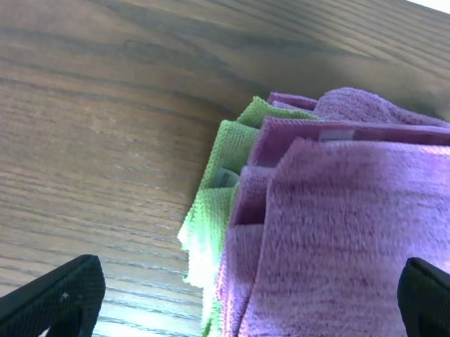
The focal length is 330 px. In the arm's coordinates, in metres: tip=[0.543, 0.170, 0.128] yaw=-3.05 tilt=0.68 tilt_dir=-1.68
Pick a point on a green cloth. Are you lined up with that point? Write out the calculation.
Green cloth: at (202, 232)
Where the gripper would land if it went straight down: (226, 255)
Error right in the picture ≈ -0.010 m
Error up in the picture ≈ 0.010 m
Picture right, in the arm's axes = (cos(yaw), sin(yaw)) = (cos(-3.05), sin(-3.05)) = (-0.996, -0.091)
Picture up, in the arm's axes = (-sin(yaw), cos(yaw)) = (0.091, -0.996)
Move = error right × picture right + error up × picture up = -0.010 × (-0.996, -0.091) + 0.010 × (0.091, -0.996) = (0.011, -0.009) m
New position = tip + move = (0.543, 0.170) + (0.011, -0.009) = (0.554, 0.161) m
Length of the move = √(0.011² + (-0.009)²) = 0.014 m
Lined up (within 0.02 m)? 0.014 < 0.02, so yes
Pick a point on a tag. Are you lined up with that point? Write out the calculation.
Tag: at (226, 177)
Where the gripper would land if it went straight down: (226, 255)
Error right in the picture ≈ 0.002 m
Error up in the picture ≈ 0.040 m
Picture right, in the arm's axes = (cos(yaw), sin(yaw)) = (cos(-3.05), sin(-3.05)) = (-0.996, -0.091)
Picture up, in the arm's axes = (-sin(yaw), cos(yaw)) = (0.091, -0.996)
Move = error right × picture right + error up × picture up = 0.002 × (-0.996, -0.091) + 0.040 × (0.091, -0.996) = (0.002, -0.040) m
New position = tip + move = (0.543, 0.170) + (0.002, -0.040) = (0.545, 0.130) m
Length of the move = √(0.002² + (-0.040)²) = 0.040 m
Lined up (within 0.02 m)? 0.040 ≥ 0.02, so no
